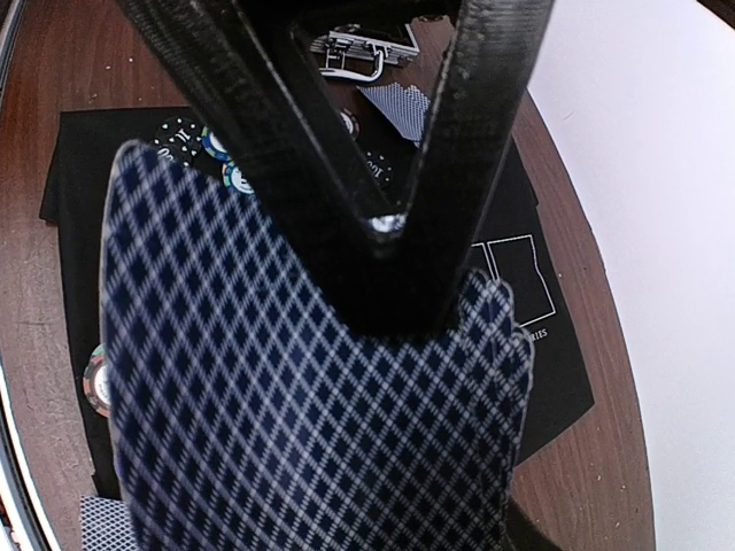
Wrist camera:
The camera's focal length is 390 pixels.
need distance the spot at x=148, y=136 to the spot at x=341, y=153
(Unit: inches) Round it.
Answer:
10
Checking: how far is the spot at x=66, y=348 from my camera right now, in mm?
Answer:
197
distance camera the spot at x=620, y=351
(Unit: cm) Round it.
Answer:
49
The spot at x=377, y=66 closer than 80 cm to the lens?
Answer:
yes
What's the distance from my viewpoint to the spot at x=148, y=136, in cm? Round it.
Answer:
25
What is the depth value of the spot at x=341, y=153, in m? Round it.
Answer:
0.07
